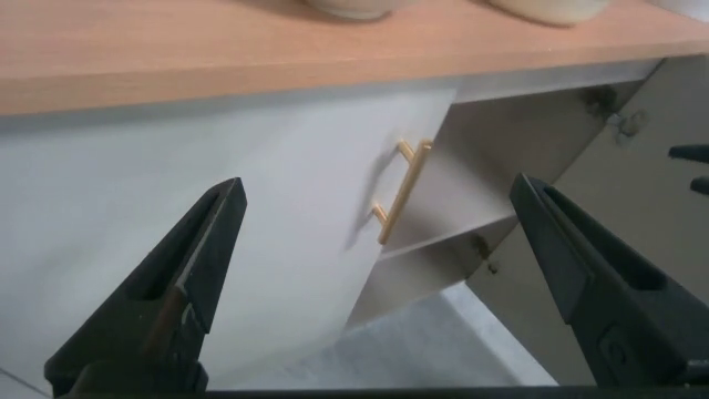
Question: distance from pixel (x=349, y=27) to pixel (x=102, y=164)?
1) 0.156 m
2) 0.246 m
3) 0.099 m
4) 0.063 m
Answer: 1)

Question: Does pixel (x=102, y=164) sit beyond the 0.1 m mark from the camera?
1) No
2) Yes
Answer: 2)

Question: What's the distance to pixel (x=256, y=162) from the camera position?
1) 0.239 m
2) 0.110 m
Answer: 1)

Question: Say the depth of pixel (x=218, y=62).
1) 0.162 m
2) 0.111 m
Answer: 1)

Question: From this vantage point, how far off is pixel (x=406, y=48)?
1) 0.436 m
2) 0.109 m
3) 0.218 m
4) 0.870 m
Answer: 3)

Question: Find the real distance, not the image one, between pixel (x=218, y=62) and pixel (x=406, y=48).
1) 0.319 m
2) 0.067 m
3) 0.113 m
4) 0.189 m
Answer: 3)

